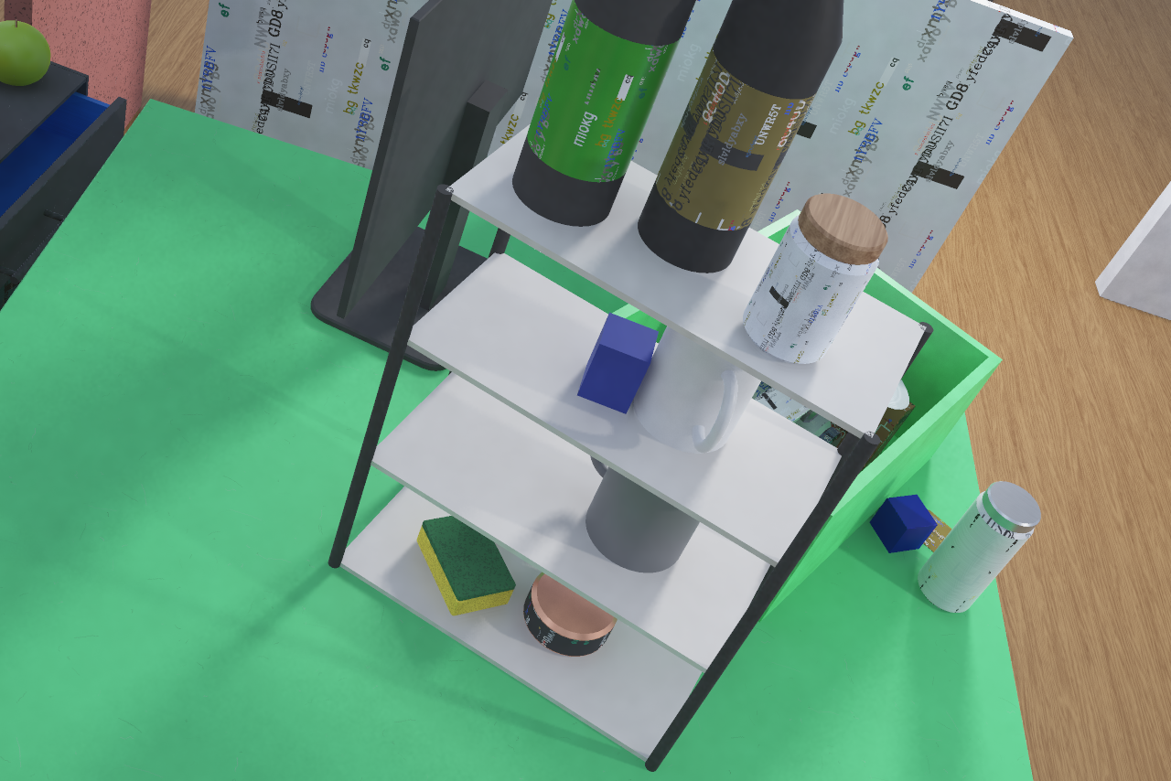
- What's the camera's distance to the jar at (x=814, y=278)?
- About 835 millimeters.
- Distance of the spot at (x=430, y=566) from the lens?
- About 1208 millimeters.
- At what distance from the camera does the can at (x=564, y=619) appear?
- About 1175 millimeters.
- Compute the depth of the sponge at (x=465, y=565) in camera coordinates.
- About 1189 millimeters.
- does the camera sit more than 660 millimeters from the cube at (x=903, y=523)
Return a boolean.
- True
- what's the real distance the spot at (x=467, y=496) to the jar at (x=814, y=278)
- About 396 millimeters.
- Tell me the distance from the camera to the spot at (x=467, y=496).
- About 1098 millimeters.
